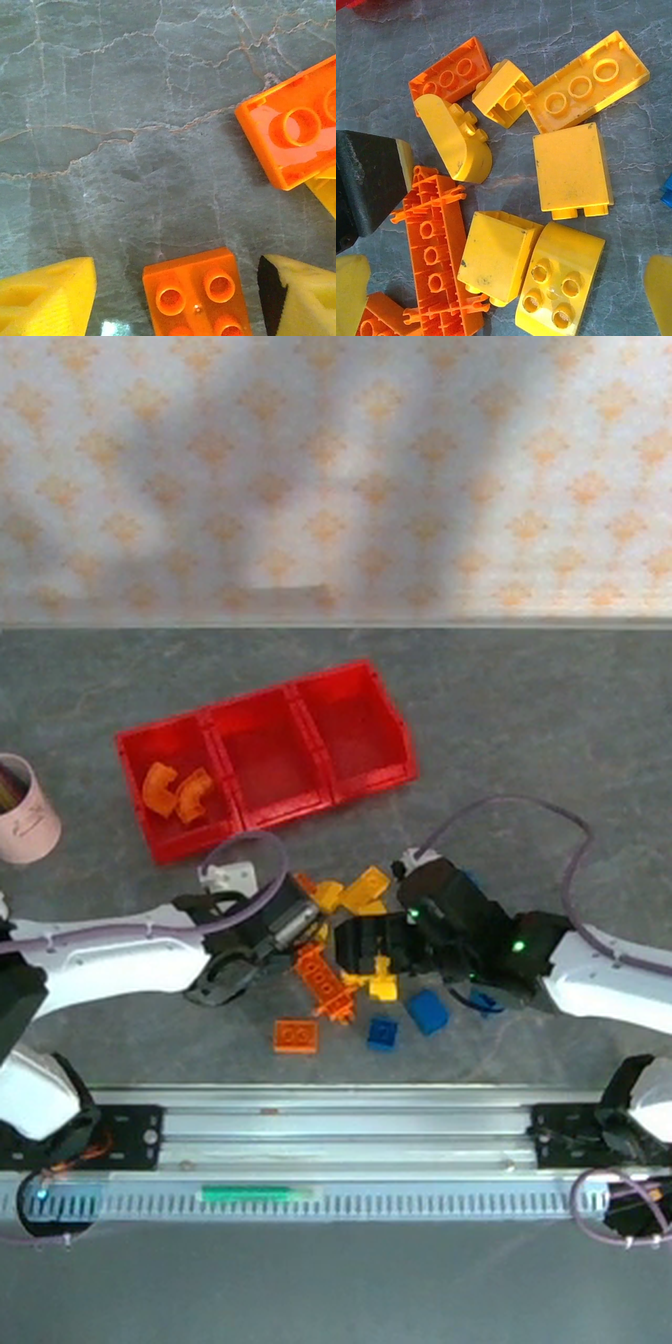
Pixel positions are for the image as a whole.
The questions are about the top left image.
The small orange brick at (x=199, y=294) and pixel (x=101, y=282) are 1.4 inches apart.
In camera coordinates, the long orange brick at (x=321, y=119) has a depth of 3.6 inches.
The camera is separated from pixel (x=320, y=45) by 4.1 inches.
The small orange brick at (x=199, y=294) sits 3.6 inches from the camera.
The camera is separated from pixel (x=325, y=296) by 2.8 inches.
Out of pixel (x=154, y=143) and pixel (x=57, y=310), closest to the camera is pixel (x=57, y=310).
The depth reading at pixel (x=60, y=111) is 3.9 inches.
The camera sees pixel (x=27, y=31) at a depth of 3.9 inches.
